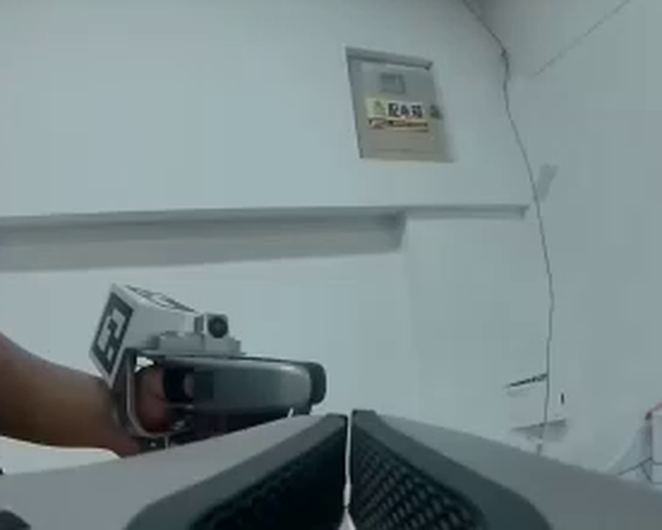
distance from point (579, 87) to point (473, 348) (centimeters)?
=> Around 134.2 centimeters.
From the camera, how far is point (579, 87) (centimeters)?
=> Maybe 138.7 centimeters.
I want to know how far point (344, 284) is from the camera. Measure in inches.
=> It's 59.8 inches away.
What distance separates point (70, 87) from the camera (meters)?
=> Around 1.261 meters.
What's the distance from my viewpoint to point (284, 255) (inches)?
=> Close to 58.5 inches.
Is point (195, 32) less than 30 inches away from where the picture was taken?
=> No.
